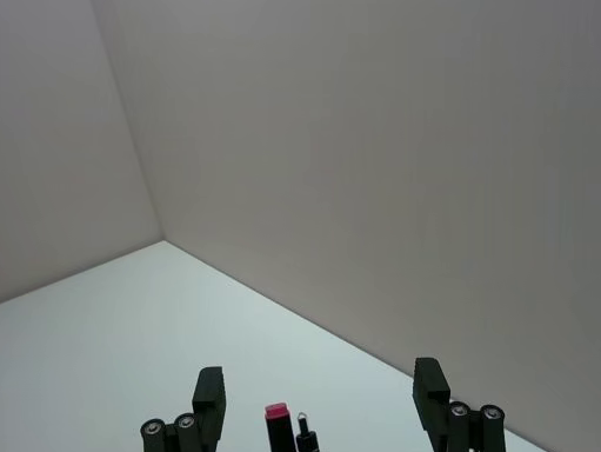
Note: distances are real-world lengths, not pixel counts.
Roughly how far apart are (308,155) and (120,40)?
458 mm

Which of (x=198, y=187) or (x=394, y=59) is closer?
(x=394, y=59)

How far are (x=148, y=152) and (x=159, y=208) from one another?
0.387ft

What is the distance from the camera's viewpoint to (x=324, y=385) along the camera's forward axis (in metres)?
0.48

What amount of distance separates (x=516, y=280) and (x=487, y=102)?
131 mm

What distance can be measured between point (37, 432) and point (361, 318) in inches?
14.70

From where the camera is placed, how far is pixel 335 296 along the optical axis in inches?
21.29

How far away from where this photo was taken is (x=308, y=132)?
1.554ft

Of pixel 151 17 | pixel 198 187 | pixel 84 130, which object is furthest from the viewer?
pixel 84 130

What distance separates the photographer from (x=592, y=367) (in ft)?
1.03

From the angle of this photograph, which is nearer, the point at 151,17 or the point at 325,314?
the point at 325,314

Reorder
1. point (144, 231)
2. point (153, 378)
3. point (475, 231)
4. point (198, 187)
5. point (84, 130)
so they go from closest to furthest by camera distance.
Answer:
point (475, 231) < point (153, 378) < point (198, 187) < point (84, 130) < point (144, 231)

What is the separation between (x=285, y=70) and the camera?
1.525 feet

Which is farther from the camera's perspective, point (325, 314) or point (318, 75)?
point (325, 314)

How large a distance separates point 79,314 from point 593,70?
2.335 feet

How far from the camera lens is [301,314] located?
613 mm

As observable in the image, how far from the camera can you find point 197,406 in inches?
5.74

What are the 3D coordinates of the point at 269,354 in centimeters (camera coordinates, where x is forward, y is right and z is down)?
(54.6, -3.6, 15.3)

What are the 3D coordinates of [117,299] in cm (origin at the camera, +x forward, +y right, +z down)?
(72.7, -28.8, 11.6)

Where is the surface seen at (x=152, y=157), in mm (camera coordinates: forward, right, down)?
(828, -263, -122)

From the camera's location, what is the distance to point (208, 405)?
0.15m

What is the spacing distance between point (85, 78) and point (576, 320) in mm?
801

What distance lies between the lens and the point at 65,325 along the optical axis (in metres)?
0.69
